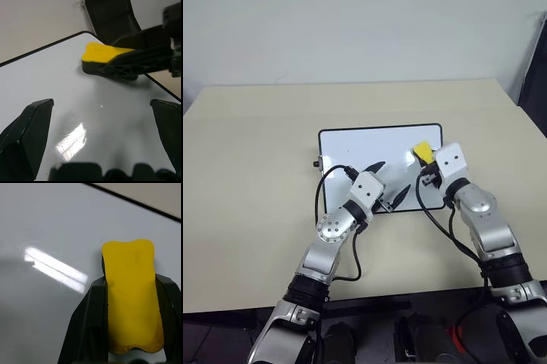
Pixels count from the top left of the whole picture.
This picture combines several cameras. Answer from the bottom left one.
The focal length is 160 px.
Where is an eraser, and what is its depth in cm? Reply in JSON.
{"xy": [131, 291], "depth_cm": 9.1}
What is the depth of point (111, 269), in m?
0.097
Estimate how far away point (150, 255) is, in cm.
10.2
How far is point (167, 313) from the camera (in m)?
0.075
